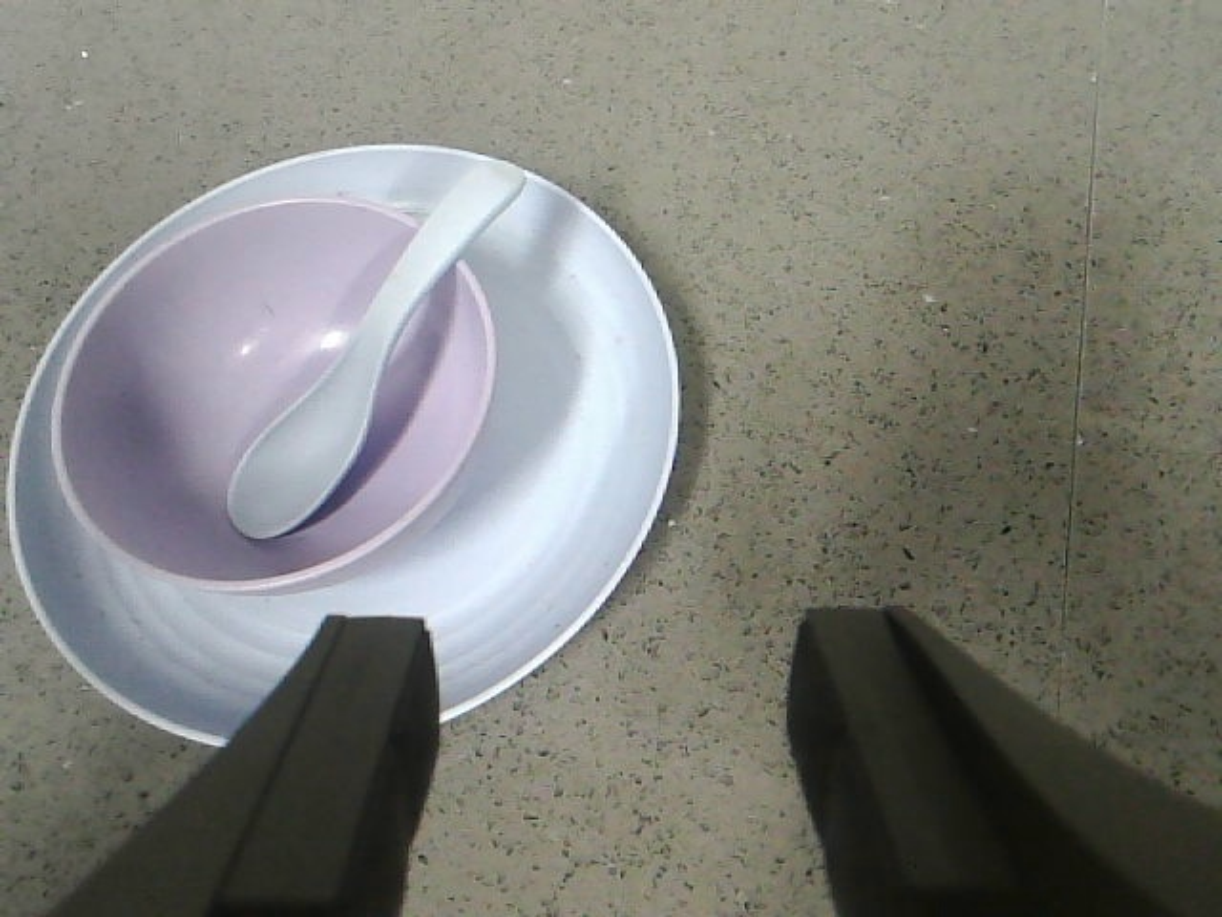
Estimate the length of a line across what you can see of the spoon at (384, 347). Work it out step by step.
Physical size ≈ 15.1 cm
Edge pixels: (241, 532), (522, 172)
Apparent size = √((522 − 241)² + (532 − 172)²) = 457 px
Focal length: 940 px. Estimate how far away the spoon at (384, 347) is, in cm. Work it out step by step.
Distance from the camera = focal length × physical size / apparent size = 940 × 15.1 / 457 = 31.1 cm
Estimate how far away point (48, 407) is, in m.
0.332
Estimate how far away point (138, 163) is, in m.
0.418
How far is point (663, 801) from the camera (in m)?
0.285
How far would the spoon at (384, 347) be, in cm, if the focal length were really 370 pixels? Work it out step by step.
Distance from the camera = focal length × physical size / apparent size = 370 × 15.1 / 457 = 12.2 cm
